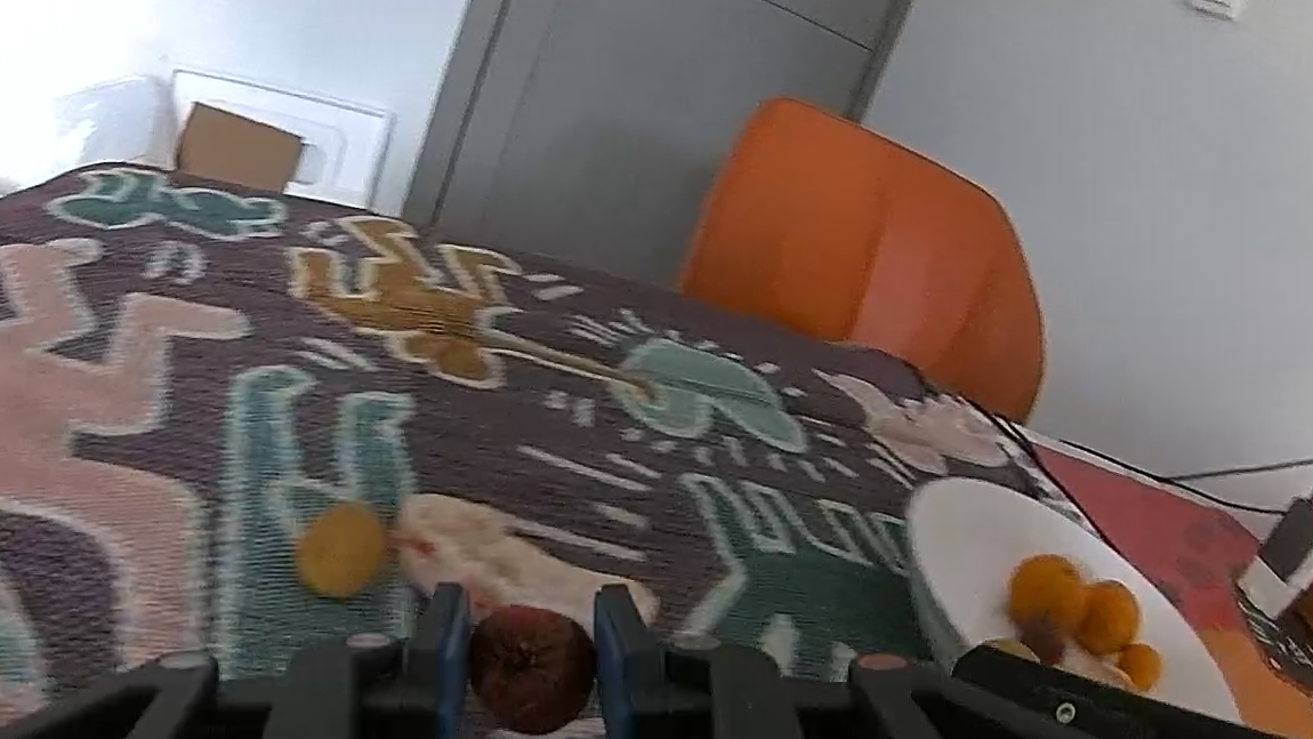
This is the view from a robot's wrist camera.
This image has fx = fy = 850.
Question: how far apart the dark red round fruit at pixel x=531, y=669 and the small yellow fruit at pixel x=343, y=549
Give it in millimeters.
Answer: Best guess: 124 millimeters.

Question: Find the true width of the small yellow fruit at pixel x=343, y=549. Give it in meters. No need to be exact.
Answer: Close to 0.03 meters.

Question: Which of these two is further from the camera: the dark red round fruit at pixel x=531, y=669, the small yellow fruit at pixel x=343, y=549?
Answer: The small yellow fruit is farther.

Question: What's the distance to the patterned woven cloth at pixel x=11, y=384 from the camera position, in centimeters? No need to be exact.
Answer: 27 centimeters.

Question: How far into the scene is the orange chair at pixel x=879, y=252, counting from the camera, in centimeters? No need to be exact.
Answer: Maybe 88 centimeters.

